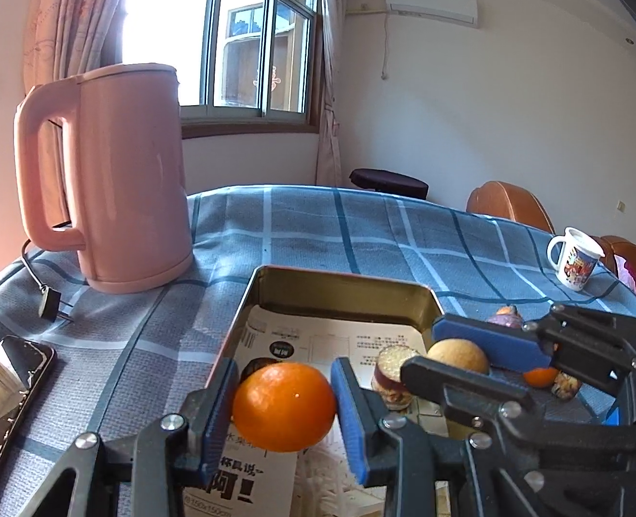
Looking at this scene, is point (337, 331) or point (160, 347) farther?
point (337, 331)

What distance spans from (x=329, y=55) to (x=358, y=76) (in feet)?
1.353

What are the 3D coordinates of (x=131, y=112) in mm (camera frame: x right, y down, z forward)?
(-162, -139, 203)

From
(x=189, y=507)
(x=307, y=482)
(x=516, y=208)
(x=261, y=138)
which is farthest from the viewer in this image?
(x=261, y=138)

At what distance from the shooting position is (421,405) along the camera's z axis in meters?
0.178

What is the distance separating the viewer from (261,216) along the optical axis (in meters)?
0.392

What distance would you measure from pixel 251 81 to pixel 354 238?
64.96 inches

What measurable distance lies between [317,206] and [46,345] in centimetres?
37.2

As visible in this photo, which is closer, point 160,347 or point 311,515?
point 311,515

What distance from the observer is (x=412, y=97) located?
217.2 centimetres

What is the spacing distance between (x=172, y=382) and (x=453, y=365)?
0.169 m

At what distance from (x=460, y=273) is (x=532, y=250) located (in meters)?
0.258

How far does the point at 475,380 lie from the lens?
87mm

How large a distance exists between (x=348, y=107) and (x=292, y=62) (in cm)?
69.2

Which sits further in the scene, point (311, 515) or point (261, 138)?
point (261, 138)

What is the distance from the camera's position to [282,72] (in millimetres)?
1836

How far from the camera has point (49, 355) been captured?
0.148m

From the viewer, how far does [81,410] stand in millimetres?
124

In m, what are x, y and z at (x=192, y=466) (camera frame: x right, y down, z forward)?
(-0.031, 0.053, 0.057)

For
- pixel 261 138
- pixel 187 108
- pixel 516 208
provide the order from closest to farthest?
pixel 187 108 < pixel 516 208 < pixel 261 138

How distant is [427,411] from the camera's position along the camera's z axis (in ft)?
0.572

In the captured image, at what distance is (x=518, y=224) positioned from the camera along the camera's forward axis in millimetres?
503

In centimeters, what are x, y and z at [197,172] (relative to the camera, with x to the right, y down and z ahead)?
(-54.0, -40.8, 123.3)
